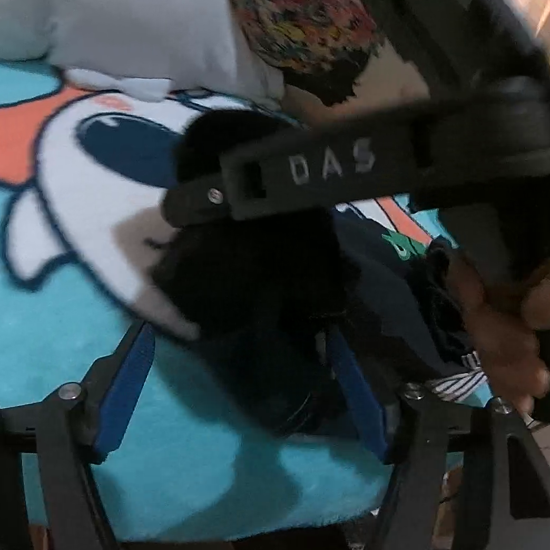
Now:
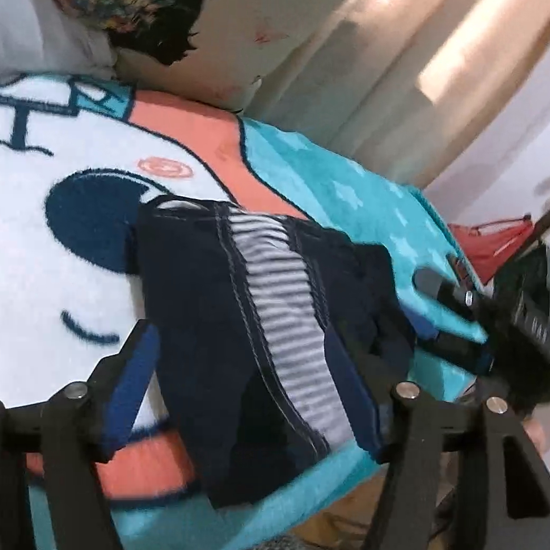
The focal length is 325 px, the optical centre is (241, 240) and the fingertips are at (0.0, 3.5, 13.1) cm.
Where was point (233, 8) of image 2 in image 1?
[389, 69]
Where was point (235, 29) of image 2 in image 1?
[387, 85]
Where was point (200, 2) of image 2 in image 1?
[367, 60]
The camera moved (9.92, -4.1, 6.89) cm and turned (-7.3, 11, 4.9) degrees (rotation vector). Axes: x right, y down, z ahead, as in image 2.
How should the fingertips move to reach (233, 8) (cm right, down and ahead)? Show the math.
Same point in image 1: (389, 69)
Lens distortion: too large to triangulate
Estimated depth ≈ 23.7 cm
Right of the camera ≈ -0.7 cm
Down from the camera ≈ -20.7 cm
Offset = (right, down, depth) − fingertips = (-0.7, -20.7, 23.7) − (0.0, 3.5, 13.1) = (-0.7, -24.2, 10.6) cm
Would closing now pinch that exact spot? no
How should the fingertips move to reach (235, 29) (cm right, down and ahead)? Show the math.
Same point in image 1: (387, 85)
Lens distortion: too large to triangulate
Estimated depth ≈ 26.1 cm
Right of the camera ≈ -0.6 cm
Down from the camera ≈ -19.9 cm
Offset = (right, down, depth) − fingertips = (-0.6, -19.9, 26.1) − (0.0, 3.5, 13.1) = (-0.6, -23.4, 13.0) cm
Would closing now pinch that exact spot? no
